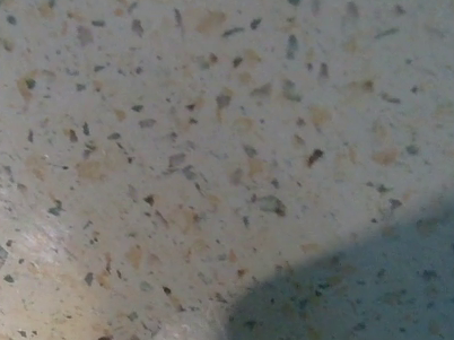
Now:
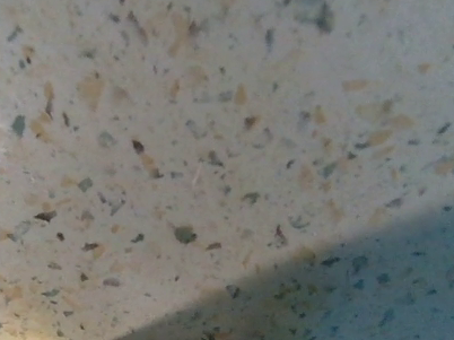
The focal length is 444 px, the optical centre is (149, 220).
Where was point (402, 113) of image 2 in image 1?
[347, 264]
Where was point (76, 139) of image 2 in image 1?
[125, 286]
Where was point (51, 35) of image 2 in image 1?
[109, 225]
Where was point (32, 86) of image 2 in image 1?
[97, 254]
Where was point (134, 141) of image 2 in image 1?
[164, 287]
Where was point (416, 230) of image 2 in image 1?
out of view
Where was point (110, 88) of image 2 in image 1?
[146, 254]
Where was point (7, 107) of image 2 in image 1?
[82, 267]
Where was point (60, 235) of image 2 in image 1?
out of view
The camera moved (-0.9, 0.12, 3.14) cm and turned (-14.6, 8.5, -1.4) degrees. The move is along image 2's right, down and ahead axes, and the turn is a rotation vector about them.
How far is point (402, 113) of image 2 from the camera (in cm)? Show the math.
Same point in image 1: (347, 264)
Lens distortion: small
Without the rotation = (347, 264) rotated by (14.6, -8.5, 1.4) degrees = (273, 154)
Disparity in x = 273 - 402 = -129 px
Pixels from centre = 273 - 149 = 124 px
Depth = (focal length * move right - pixels from centre * move ahead) / disparity = (444 * (-0.9) - 124 * 3.14) / (-129) = (-399.6 - 389.36) / (-129) = -788.96 / (-129) = 6.1 cm
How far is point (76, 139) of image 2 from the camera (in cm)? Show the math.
Same point in image 1: (125, 286)
Lens distortion: small
Without the rotation = (125, 286) rotated by (14.6, -8.5, 1.4) degrees = (58, 171)
Disparity in y = 171 - 139 = 32 px
Pixels from centre = 171 - 220 = -49 px
Depth = (focal length * move down - pixels from centre * move ahead) / disparity = (444 * 0.12 - (-49) * 3.14) / 32 = (53.28 - (-153.86)) / 32 = 207.14 / 32 = 6.5 cm
